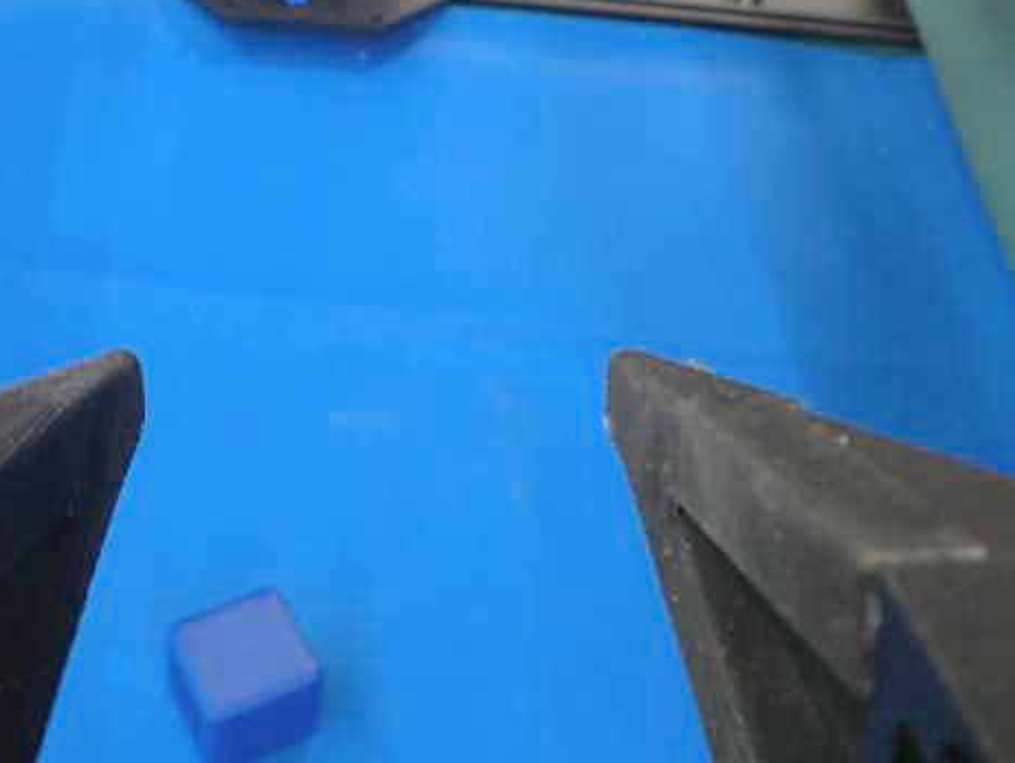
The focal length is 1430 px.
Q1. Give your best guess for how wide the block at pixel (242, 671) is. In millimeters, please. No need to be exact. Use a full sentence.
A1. The block at pixel (242, 671) is approximately 45 millimetres in width.

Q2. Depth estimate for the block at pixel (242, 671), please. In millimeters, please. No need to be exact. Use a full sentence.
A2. The distance between the lens and the block at pixel (242, 671) is 454 millimetres.

